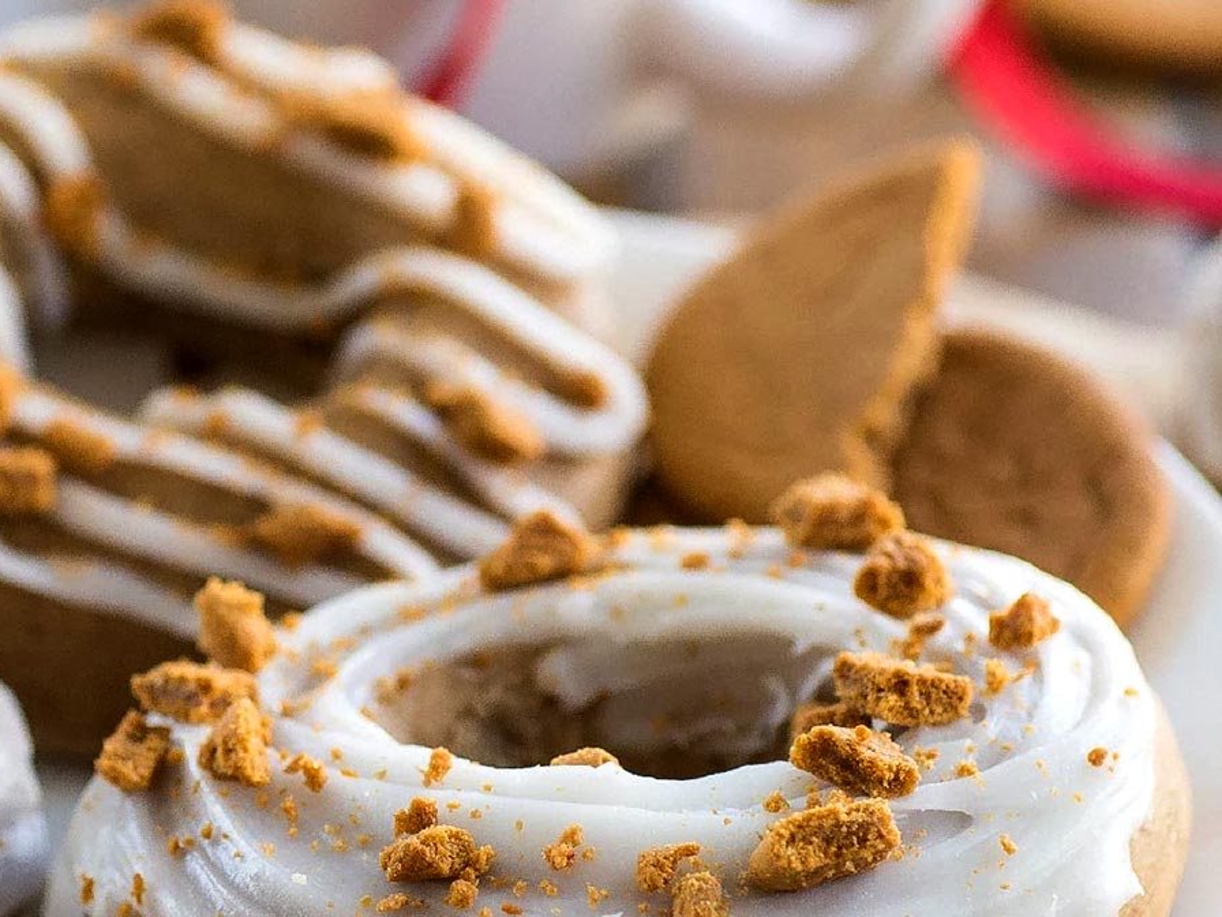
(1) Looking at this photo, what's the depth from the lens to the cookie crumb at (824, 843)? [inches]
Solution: 8.5 inches
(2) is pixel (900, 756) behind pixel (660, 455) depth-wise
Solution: nope
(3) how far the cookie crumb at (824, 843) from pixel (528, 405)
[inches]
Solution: 3.3 inches
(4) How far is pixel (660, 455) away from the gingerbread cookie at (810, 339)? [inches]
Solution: 0.7 inches
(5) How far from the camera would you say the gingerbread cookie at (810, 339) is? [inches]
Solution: 11.9 inches
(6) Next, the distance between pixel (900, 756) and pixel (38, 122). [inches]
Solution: 5.0 inches
